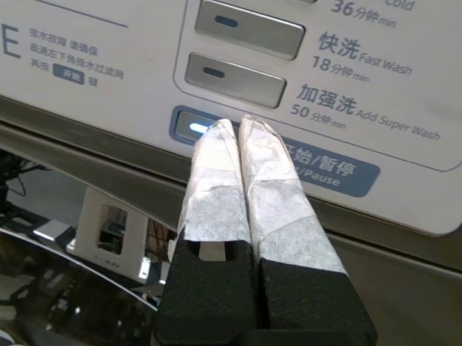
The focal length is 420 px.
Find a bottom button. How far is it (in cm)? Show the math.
Location: (223, 77)
Endpoints: (188, 66), (281, 94)
Size in pixels = sqrt((281 - 188)**2 + (94 - 66)**2) = 97 px
Actual size ~ 2.8 cm
Distance from the camera = focal length * actual size / size in pixels = 420 * 2.8 / 97 = 12.1 cm
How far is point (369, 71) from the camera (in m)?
0.107
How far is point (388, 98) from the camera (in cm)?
11.0
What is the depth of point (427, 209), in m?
0.127
